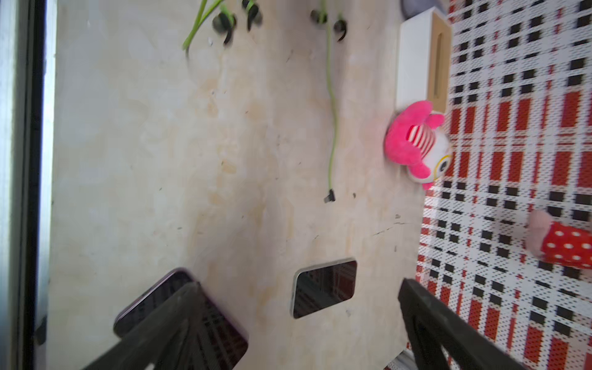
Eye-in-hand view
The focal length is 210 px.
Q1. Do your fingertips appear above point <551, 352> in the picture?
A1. Yes.

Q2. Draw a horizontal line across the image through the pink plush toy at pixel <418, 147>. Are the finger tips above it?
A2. No.

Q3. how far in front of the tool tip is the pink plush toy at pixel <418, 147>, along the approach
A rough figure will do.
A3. Approximately 316 millimeters.

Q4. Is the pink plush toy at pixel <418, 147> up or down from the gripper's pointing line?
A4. It's down.

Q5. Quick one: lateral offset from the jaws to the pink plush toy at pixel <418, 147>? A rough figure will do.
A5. Estimate: 222 millimeters to the right.

